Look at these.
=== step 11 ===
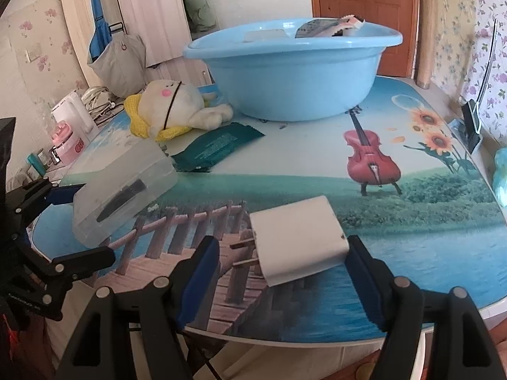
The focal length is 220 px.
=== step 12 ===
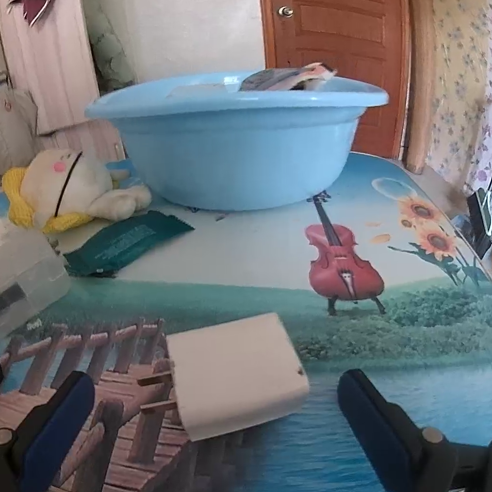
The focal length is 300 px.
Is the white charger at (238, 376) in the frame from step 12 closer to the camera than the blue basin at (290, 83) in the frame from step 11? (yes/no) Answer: Yes
